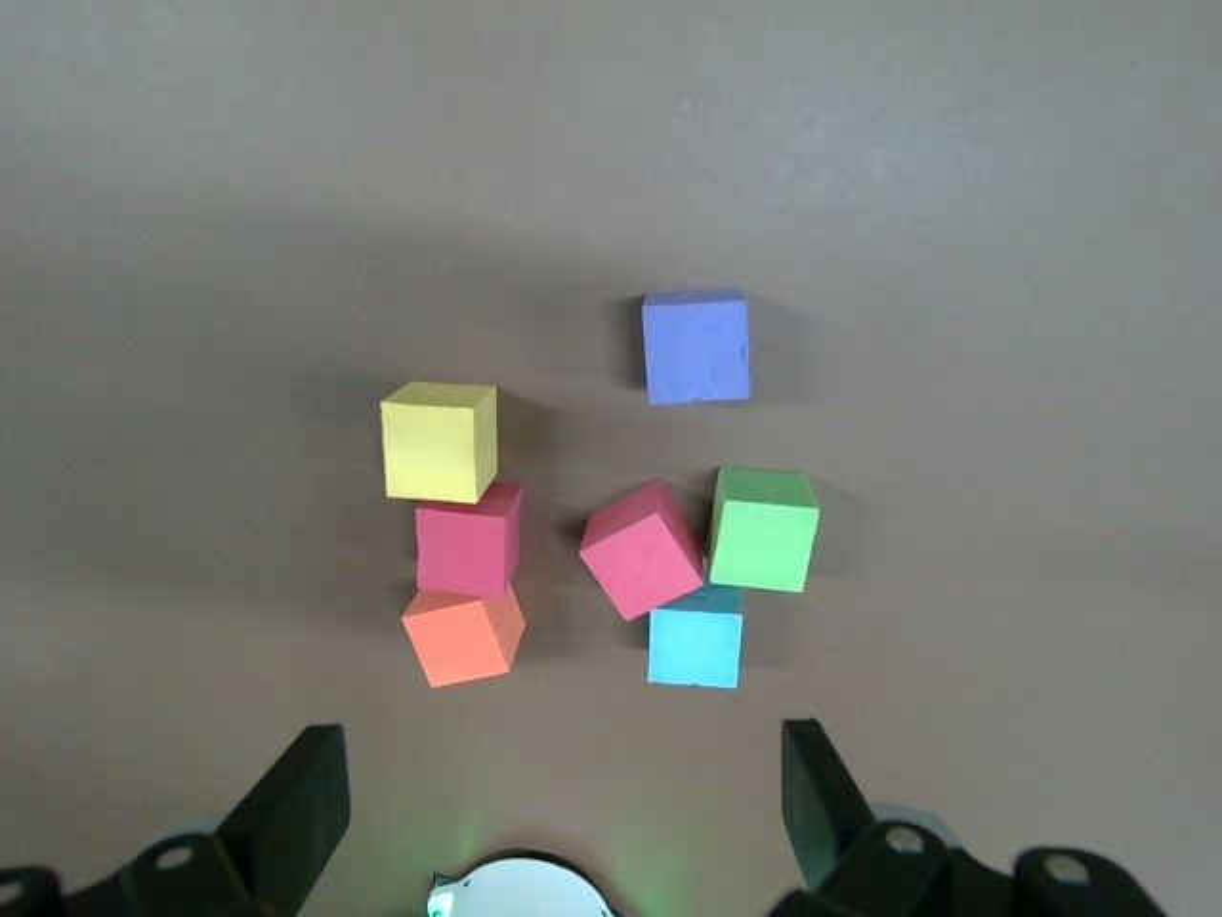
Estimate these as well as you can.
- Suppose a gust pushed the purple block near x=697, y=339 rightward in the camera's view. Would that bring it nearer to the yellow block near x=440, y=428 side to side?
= no
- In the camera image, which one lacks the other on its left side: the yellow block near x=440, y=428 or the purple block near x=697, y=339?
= the yellow block
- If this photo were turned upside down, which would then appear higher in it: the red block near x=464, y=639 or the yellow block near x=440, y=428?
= the red block
